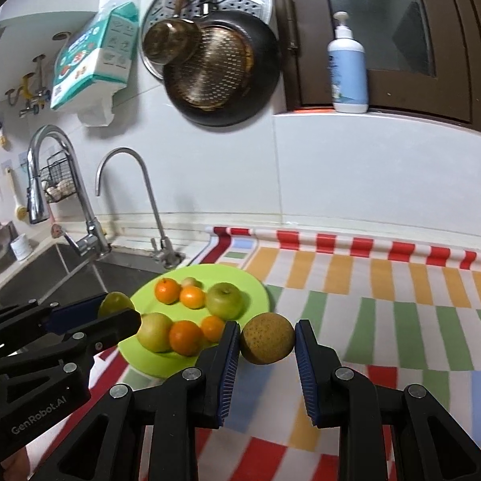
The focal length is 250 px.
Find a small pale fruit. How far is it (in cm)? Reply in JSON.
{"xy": [190, 282], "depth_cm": 36.2}
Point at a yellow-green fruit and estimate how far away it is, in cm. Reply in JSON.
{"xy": [154, 332], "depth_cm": 25.9}
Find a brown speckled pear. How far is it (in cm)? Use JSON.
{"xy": [268, 343], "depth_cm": 10.2}
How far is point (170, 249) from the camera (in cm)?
47.8
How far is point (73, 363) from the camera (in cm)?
8.2
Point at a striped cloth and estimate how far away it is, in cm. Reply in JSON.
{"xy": [404, 306], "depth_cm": 31.0}
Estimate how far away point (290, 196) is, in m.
0.435
